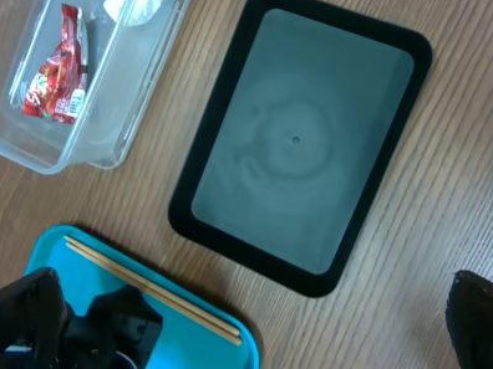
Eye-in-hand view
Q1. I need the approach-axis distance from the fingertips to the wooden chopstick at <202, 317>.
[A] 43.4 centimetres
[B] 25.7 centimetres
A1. [B]

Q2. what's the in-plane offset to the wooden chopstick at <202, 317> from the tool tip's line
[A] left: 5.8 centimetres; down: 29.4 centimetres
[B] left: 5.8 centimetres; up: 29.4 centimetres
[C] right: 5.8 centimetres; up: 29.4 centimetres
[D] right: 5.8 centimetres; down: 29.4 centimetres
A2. [A]

